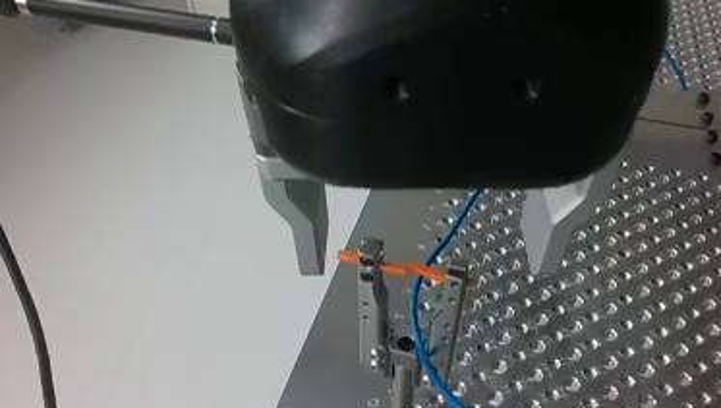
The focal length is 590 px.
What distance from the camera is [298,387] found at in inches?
12.60

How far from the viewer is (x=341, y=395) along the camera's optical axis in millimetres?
316

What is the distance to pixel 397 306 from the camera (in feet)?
1.180

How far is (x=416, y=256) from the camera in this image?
0.390 metres

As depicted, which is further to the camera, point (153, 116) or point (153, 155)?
point (153, 116)

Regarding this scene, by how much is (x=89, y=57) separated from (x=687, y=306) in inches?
80.60

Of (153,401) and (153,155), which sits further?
(153,155)

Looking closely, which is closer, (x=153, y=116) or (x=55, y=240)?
(x=55, y=240)

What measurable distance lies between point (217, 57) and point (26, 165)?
683 mm

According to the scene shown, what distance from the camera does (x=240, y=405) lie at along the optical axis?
107.5 cm

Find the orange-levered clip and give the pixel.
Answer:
(404, 267)

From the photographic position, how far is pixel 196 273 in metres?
1.321

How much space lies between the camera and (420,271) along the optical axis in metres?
0.170

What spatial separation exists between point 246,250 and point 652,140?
1.031 m

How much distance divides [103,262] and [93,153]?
411 mm

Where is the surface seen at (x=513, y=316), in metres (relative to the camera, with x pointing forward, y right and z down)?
(0.351, 0.093, 0.068)

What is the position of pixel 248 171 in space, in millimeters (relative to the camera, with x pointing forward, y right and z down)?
(1570, -295, -86)

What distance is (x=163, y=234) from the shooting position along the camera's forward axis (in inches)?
55.56
